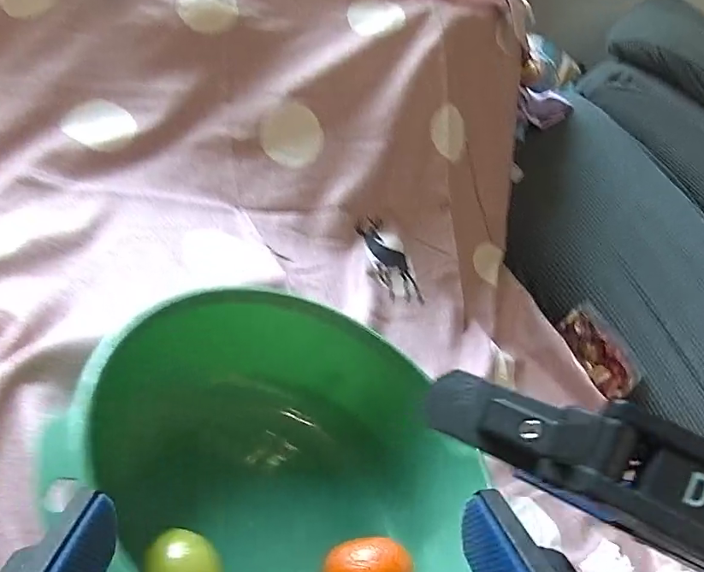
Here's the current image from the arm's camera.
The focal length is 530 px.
Question: Is the grey sofa at pixel (696, 201) more distant from the camera than 40 inches? Write 1 for yes and 0 for no.
Answer: 0

Question: what is distance of the green bowl at pixel (209, 355) to the camera
Answer: 10.9 inches.

Question: Can you tell how far the surface at (137, 33) is from the camera?
Answer: 18.4 inches.

Question: Between the surface at (198, 50) and the surface at (465, 179), which is at greater depth?
Answer: The surface at (465, 179).

Question: What is the distance between the camera and the surface at (630, 491)?
Answer: 3.5 inches.

Question: Along the viewing direction, how far away is the surface at (368, 531)?
Answer: 11.1 inches.

